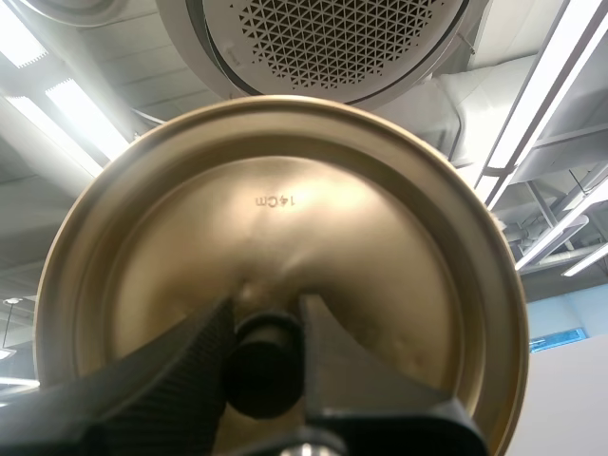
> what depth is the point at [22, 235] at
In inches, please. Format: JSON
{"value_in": 94.4}
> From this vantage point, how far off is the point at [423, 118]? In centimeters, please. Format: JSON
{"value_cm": 184.0}
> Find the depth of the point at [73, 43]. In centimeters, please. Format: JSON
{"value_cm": 169.4}
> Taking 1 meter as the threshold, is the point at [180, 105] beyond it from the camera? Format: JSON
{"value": true}
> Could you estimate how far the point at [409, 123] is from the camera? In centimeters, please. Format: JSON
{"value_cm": 182.9}
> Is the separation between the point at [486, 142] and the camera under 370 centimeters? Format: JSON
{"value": true}
